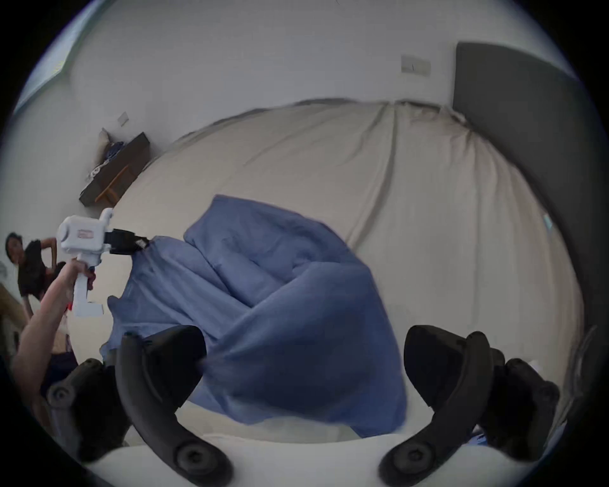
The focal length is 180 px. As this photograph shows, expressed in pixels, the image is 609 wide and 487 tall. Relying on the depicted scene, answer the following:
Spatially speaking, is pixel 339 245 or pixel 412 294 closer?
pixel 412 294

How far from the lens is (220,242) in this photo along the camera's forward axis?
0.974 feet

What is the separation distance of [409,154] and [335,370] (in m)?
0.476

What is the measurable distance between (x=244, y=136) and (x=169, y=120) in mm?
988

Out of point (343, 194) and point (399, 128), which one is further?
point (399, 128)

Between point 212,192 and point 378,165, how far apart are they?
406 millimetres

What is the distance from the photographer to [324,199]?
12.46 inches

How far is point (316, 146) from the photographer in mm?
446

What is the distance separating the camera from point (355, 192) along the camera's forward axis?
0.313 meters

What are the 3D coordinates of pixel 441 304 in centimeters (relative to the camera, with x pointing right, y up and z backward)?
(17.2, -7.6, -17.7)

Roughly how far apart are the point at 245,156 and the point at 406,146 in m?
0.462

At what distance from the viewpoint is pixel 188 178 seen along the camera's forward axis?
50.3cm

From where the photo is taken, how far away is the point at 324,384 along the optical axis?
14.0 cm

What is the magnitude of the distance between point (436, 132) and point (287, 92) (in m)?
0.819

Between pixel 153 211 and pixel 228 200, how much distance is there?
1.089ft

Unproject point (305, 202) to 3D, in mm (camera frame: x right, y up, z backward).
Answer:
(2, 76, -321)

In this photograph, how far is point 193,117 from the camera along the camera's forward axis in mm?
911

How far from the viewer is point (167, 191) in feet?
1.636

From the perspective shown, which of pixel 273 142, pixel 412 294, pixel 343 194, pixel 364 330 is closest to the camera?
pixel 364 330

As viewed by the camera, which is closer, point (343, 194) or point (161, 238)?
point (343, 194)

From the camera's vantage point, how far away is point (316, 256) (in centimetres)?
24.0

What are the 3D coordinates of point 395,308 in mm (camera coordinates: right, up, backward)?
(109, -78, -190)

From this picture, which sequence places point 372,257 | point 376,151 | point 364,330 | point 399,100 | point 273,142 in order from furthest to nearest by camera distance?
point 399,100, point 273,142, point 376,151, point 372,257, point 364,330
